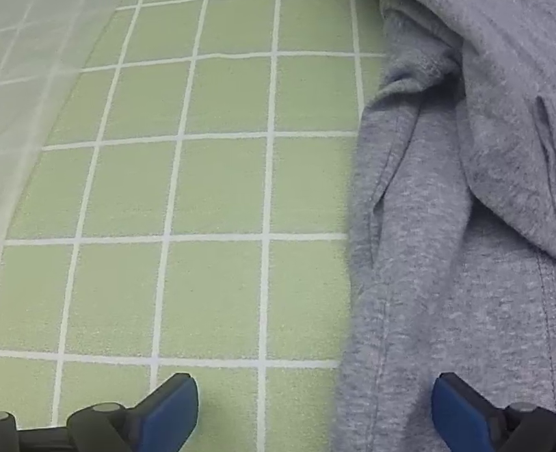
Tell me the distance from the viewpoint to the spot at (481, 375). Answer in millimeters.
149
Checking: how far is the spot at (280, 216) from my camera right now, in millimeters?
193
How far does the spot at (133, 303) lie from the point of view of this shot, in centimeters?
18.2
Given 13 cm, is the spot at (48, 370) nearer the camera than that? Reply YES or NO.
NO.
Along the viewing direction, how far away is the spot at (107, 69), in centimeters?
23.6
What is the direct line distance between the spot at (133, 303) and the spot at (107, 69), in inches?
4.8
